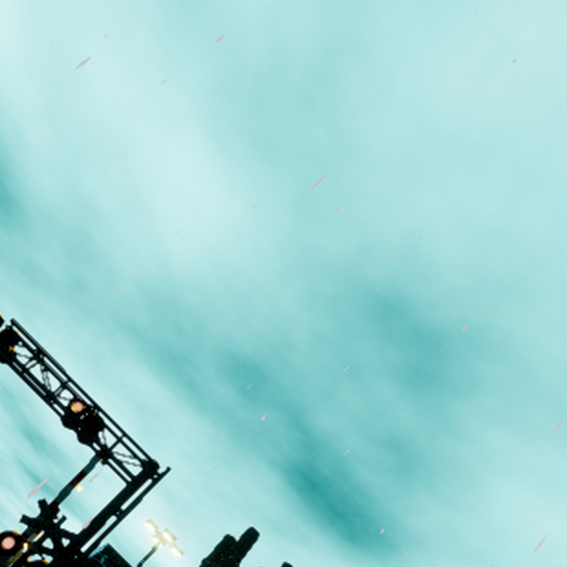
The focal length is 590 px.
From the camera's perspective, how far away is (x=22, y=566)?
16009 millimetres

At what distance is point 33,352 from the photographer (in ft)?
67.3

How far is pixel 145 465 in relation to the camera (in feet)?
66.5

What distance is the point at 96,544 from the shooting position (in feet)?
57.4
